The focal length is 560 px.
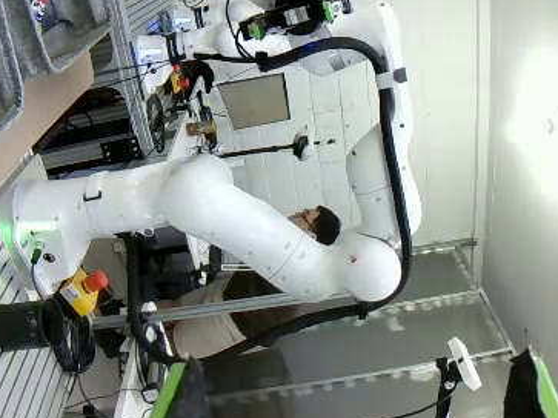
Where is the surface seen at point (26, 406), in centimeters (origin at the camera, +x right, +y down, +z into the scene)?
(-44.9, 34.1, 87.2)

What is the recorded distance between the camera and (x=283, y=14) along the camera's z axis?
0.76 meters

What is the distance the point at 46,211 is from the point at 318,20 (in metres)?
0.56

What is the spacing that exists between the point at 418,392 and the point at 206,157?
283.3cm

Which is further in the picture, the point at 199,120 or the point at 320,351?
the point at 320,351

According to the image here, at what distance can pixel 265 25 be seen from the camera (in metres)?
0.78

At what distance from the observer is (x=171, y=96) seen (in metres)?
2.37

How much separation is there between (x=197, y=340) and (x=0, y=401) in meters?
2.15

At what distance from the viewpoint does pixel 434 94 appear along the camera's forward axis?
402.0 centimetres

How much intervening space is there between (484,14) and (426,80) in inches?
26.71

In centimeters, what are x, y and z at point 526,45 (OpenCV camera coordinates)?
(155.9, -105.8, 320.9)

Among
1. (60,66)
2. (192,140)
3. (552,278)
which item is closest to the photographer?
(60,66)

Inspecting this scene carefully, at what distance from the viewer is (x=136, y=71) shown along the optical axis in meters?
1.97

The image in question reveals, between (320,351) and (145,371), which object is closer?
(145,371)

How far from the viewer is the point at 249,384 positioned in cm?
345.9

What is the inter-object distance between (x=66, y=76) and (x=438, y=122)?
11.724ft

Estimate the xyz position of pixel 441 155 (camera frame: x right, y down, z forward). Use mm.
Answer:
(1260, -417, 4192)

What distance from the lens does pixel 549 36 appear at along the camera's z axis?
290.4 cm

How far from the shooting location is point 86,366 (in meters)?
1.13

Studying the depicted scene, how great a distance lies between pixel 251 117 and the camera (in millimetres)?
3204

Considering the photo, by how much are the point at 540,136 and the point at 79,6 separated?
3024mm

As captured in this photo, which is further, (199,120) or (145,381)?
(199,120)

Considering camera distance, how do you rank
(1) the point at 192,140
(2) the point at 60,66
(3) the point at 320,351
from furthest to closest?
1. (3) the point at 320,351
2. (1) the point at 192,140
3. (2) the point at 60,66
